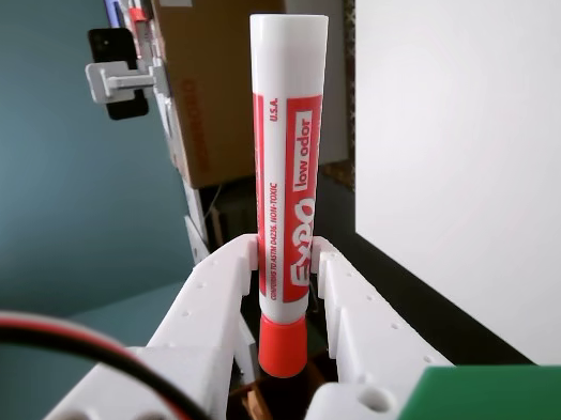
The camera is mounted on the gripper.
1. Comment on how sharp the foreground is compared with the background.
Foreground fairly sharp, background slightly blurred
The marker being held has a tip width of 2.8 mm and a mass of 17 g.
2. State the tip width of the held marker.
2.8 mm
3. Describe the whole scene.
A white gripper holds a white and red Expo marker upright in the frame, with its red end pointing down. Behind it are a brown cardboard box, a large white surface on the right and a teal area on the left. A red and black cable crosses the lower left corner, and part of a green object shows at the lower right.
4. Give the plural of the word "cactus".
Cacti (or cactuses)
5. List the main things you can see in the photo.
A marker, white gripper fingers, a cardboard box, a phone-like device in a clamp, a large white panel, a red and black cable and a green object are in view.
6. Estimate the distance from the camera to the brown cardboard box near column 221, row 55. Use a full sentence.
The depth of the brown cardboard box near column 221, row 55 is 0.72 metres.
